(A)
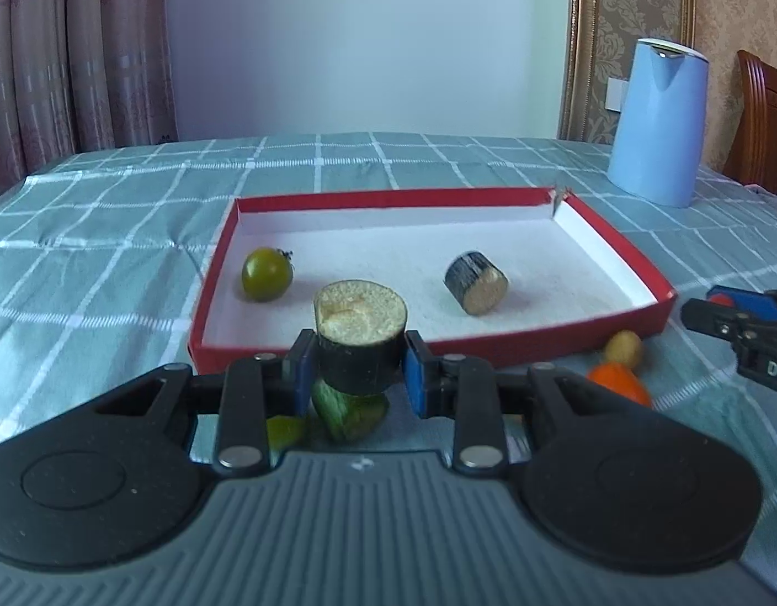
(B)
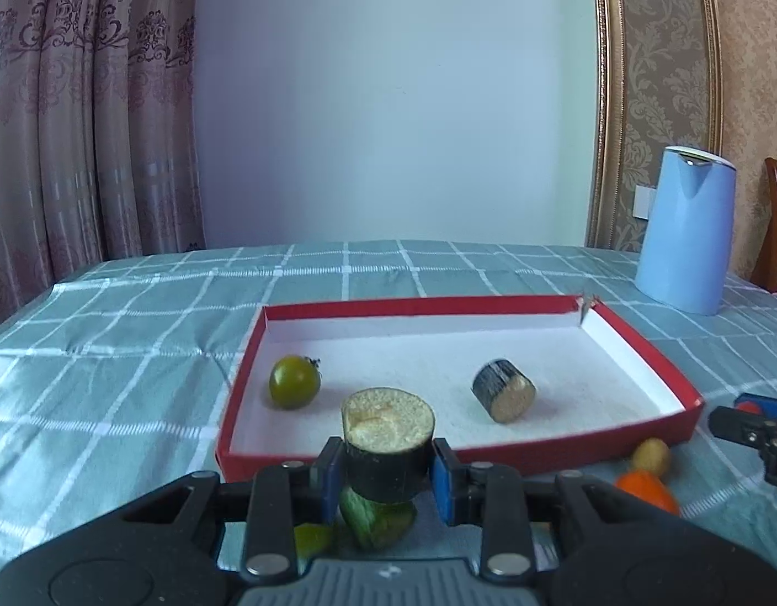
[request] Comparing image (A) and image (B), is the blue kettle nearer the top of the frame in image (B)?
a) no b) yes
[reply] a
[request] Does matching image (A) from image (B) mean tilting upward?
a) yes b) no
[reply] b
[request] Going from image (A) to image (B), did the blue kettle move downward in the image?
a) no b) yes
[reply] b
